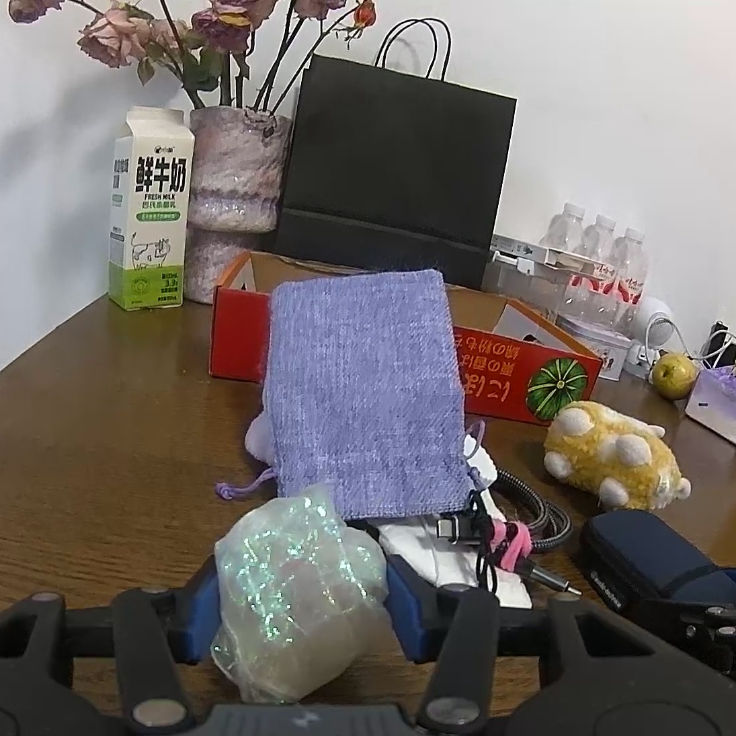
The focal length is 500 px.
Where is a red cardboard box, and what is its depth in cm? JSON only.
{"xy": [521, 366], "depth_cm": 37.3}
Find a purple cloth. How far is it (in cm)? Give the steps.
Location: (361, 397)
Opposite edges: (264, 407), (461, 387)
Size in the image = sqrt((461 - 264)^2 + (407 - 387)^2) = 198 px
Actual size: about 9.6 cm
Distance from the camera = focal length * actual size / size in the image = 500 * 9.6 / 198 = 24.2 cm
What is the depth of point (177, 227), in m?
0.502
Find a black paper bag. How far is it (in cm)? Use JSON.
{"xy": [394, 179], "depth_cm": 51.4}
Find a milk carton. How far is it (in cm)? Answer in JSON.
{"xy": [155, 145], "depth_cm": 44.0}
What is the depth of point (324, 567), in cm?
13.3
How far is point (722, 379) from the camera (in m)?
0.488
